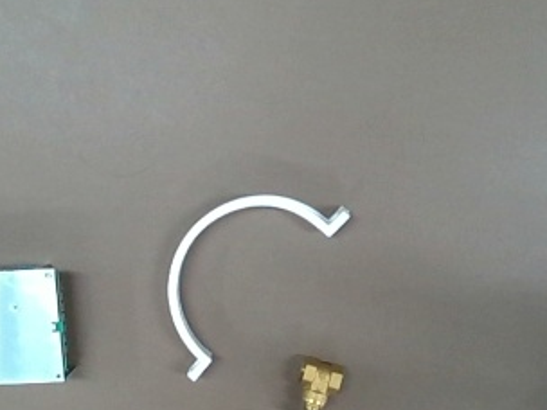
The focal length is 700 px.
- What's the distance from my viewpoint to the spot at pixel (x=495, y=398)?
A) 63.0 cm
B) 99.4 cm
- A)
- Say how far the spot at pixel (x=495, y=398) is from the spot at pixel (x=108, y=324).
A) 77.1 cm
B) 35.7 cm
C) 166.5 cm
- B)
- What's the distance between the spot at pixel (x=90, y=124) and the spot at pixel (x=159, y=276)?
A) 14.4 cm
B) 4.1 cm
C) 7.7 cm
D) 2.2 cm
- A)
